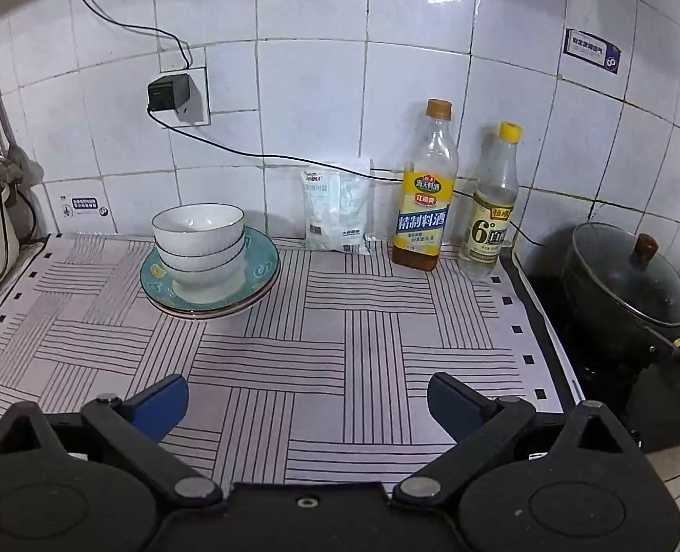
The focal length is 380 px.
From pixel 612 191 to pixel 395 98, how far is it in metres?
0.473

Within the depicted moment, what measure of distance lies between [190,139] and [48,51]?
1.052 feet

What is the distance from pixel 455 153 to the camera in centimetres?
51.0

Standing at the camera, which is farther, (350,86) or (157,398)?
(350,86)

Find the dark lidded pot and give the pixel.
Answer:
(626, 280)

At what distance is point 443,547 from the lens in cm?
4.3

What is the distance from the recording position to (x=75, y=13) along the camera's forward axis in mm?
380

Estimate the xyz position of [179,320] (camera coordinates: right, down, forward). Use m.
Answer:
(-0.224, 0.062, 0.496)

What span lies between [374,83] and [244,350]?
420 millimetres

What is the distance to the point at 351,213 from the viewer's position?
1.930 ft

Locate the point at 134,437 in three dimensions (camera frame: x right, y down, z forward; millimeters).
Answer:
(-44, 35, 68)

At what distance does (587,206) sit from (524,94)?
27.3 centimetres

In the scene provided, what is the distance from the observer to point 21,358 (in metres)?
0.403

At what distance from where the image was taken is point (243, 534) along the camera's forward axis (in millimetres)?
45

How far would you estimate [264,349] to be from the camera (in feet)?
1.543

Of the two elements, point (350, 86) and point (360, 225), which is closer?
point (350, 86)

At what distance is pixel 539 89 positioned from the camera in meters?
0.495

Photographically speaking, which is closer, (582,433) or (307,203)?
(582,433)
